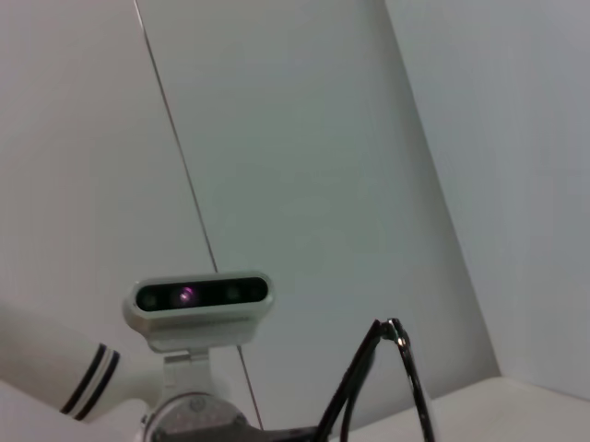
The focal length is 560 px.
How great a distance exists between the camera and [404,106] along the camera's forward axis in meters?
0.849

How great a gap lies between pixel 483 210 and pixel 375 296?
7.82 inches

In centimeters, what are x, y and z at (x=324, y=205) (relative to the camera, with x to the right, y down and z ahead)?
(3.5, -2.4, 81.2)

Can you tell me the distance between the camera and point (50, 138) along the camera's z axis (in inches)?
27.47

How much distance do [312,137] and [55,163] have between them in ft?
1.124

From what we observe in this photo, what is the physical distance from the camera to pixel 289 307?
797 mm

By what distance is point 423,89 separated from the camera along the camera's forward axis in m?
0.830

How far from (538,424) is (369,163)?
411 millimetres

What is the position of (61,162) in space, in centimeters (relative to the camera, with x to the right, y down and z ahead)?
(-29.9, -7.5, 70.3)

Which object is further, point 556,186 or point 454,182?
point 454,182

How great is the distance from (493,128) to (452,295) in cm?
28.3

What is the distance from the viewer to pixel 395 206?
846 millimetres

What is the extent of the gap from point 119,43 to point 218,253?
301mm

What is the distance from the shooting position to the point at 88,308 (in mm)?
727

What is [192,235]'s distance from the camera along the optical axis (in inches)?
29.89

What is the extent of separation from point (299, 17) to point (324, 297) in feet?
1.323

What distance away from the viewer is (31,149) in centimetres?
69.2

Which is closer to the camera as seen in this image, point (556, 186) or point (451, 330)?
point (556, 186)

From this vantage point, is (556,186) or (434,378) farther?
(434,378)

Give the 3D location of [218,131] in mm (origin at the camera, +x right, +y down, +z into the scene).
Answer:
(-114, -125, 765)

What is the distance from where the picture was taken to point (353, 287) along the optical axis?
2.710 ft
